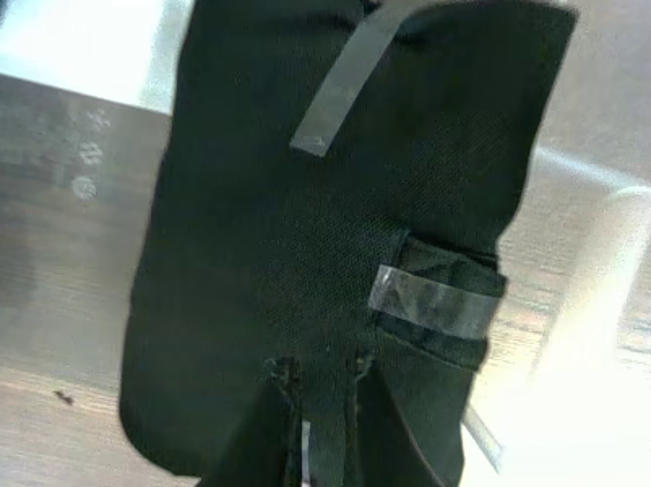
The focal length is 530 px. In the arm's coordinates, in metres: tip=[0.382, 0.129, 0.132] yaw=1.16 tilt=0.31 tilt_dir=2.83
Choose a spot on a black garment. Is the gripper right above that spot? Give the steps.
Black garment: at (281, 221)
Spot straight below the gripper: (308, 277)
Gap right in the image: about -0.009 m
Gap up in the image: about 0.017 m
Image right, in the arm's axes = (cos(yaw), sin(yaw)) = (cos(1.16), sin(1.16)) = (0.399, 0.917)
Image up, in the arm's axes = (-sin(yaw), cos(yaw)) = (-0.917, 0.399)
Move = gap right * image right + gap up * image up = -0.009 * (0.399, 0.917) + 0.017 * (-0.917, 0.399) = (-0.019, -0.001) m
New position = tip + move = (0.382, 0.129) + (-0.019, -0.001) = (0.363, 0.128) m
Length of the move = sqrt((-0.019)^2 + (-0.001)^2) = 0.019 m
Lined up (within 0.02 m)? 0.019 < 0.02, so yes
